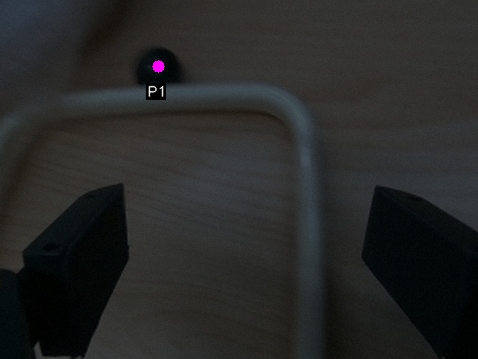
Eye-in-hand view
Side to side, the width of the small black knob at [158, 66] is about twenty-two millimetres.
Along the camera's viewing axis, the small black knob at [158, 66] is one hundred sixty-nine millimetres out.
